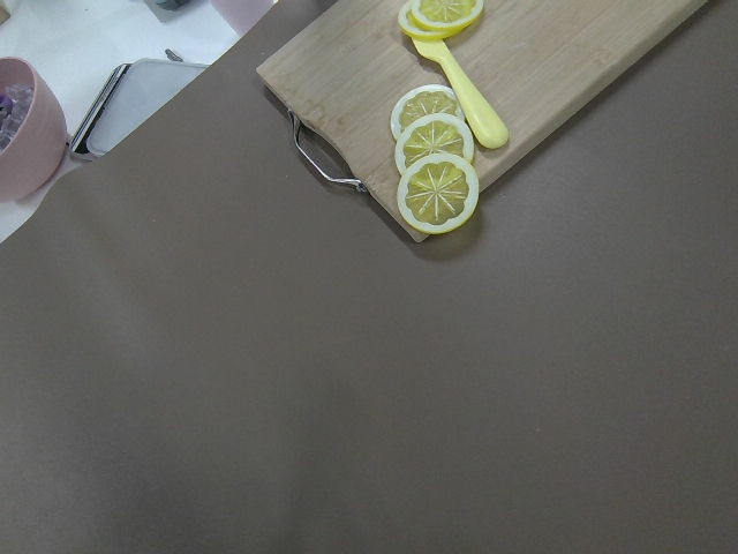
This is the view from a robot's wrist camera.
Question: Find the depth of the point at (x=413, y=122). Answer in m. No need to be exact. Reply in plain English.
Answer: Roughly 0.40 meters from the viewpoint.

Question: How far is the point at (x=619, y=317) from me, looking through this camera? Answer in m. No need to be exact. Reply in plain English.
Answer: Maybe 0.33 meters.

Question: please estimate depth for the point at (x=405, y=25)
Answer in m. No need to be exact. Reply in plain English.
Answer: Roughly 0.44 meters from the viewpoint.

Question: the depth at the point at (x=167, y=109)? Answer in m. No need to be exact. Reply in plain English.
Answer: Roughly 0.53 meters from the viewpoint.

Question: Quick check: how far is the point at (x=209, y=455) from the point at (x=588, y=293)? Answer in m. No need to be exact. Reply in plain English.
Answer: Just about 0.28 meters.

Question: From where the camera is, is the point at (x=236, y=191) the more distant one compared to the point at (x=588, y=293)? Return a boolean.
Answer: true

Question: Measure the point at (x=405, y=25) to the point at (x=413, y=122), straight line. Answer in m. No need to be exact. Reply in plain English.
Answer: About 0.10 meters.

Question: Now find how far the point at (x=167, y=109) is from the point at (x=236, y=191). Answer in m. No need to be exact. Reply in plain English.
Answer: Straight line: 0.14 meters.

